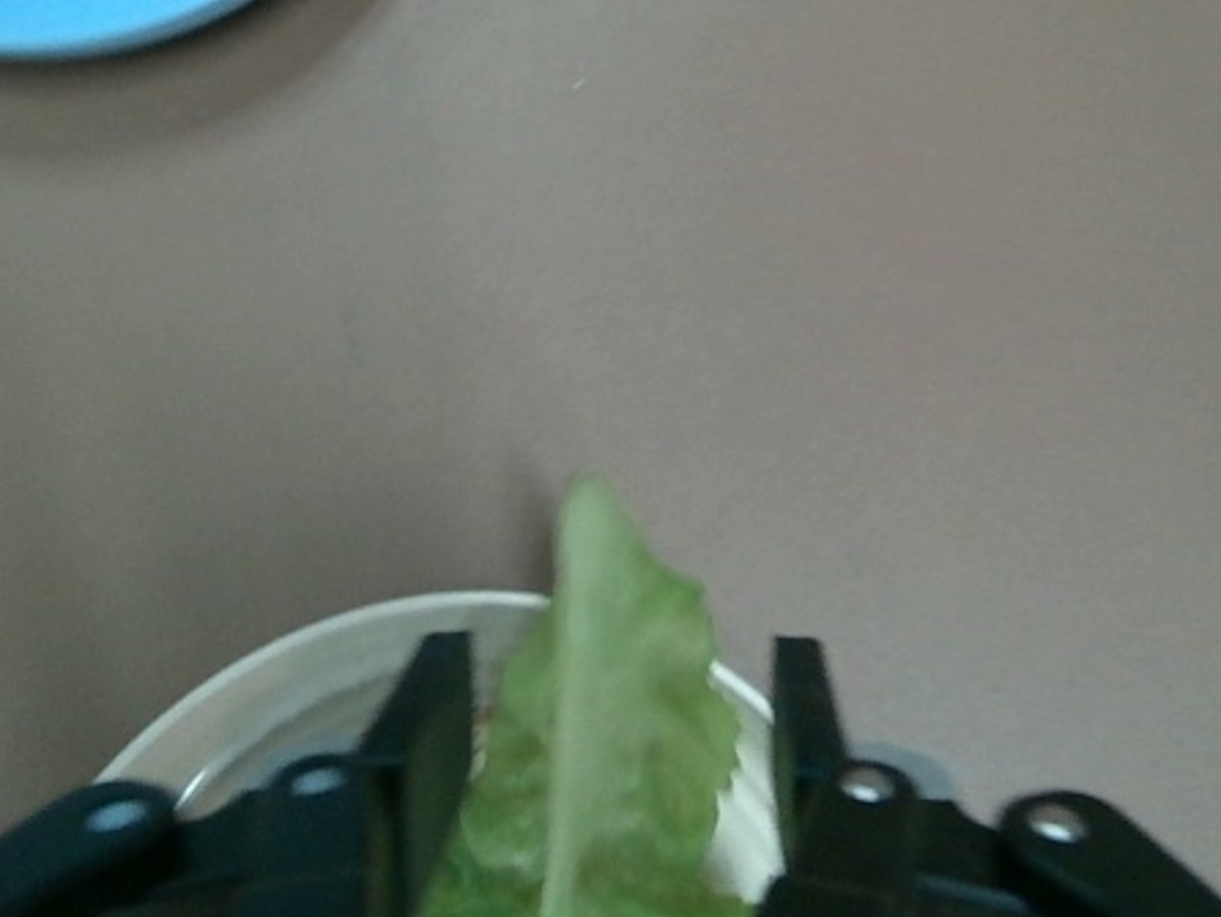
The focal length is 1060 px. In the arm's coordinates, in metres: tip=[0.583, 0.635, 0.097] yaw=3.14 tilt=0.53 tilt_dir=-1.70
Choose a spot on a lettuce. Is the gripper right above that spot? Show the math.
Lettuce: at (570, 866)
Spot straight below the gripper: (623, 712)
Offset right in the image: about -0.011 m
Offset up in the image: about -0.028 m
Image right, in the arm's axes = (cos(yaw), sin(yaw)) = (cos(3.14), sin(3.14)) = (-1.000, 0.002)
Image up, in the arm's axes = (-sin(yaw), cos(yaw)) = (-0.002, -1.000)
Move = offset right * image right + offset up * image up = -0.011 * (-1.000, 0.002) + (-0.028) * (-0.002, -1.000) = (0.011, 0.028) m
New position = tip + move = (0.583, 0.635) + (0.011, 0.028) = (0.594, 0.663) m
Length of the move = sqrt(0.011^2 + 0.028^2) = 0.030 m
Lined up (within 0.02 m)? 0.030 >= 0.02, so no
